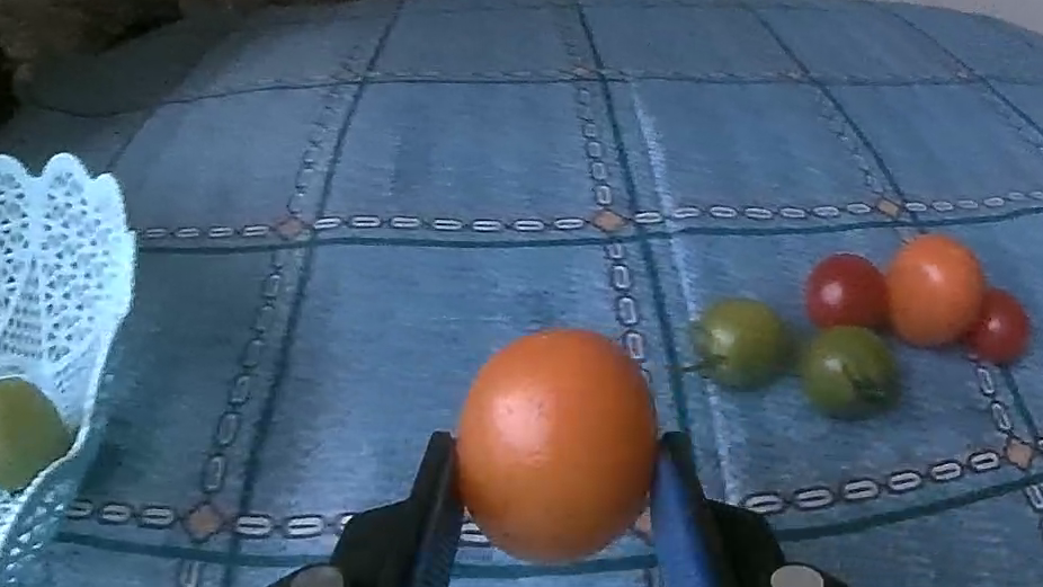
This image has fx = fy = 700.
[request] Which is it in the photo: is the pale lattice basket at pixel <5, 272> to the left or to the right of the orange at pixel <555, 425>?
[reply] left
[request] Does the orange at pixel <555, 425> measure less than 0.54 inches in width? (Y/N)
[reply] N
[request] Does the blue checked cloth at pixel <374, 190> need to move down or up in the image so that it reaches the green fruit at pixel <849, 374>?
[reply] down
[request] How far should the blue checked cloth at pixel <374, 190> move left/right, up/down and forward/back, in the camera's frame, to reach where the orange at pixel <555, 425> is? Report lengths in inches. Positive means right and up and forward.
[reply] (+3, -2, -7)
